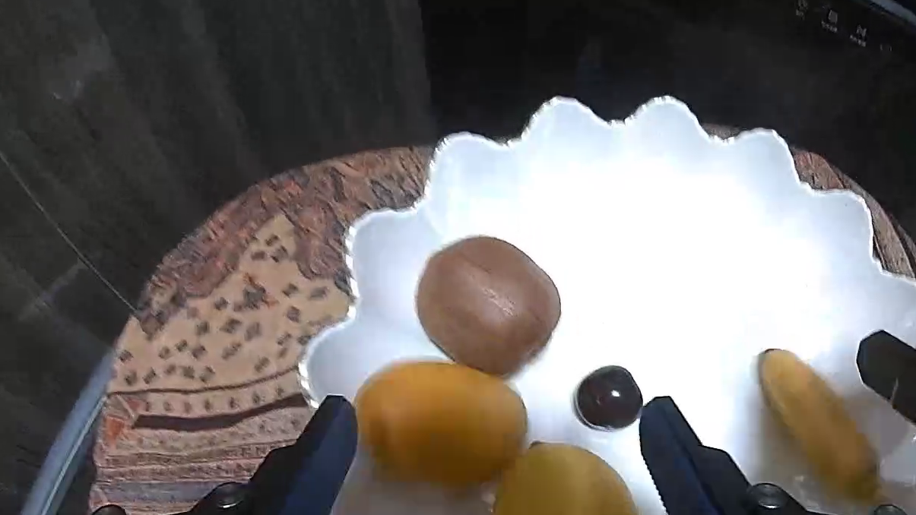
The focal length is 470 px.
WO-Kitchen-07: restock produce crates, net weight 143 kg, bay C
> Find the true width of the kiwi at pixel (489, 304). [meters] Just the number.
0.062
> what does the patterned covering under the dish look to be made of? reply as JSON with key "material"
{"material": "fabric"}
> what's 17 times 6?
102
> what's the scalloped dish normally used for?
holding or serving food
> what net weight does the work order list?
143 kg
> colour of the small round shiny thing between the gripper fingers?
very dark, nearly black
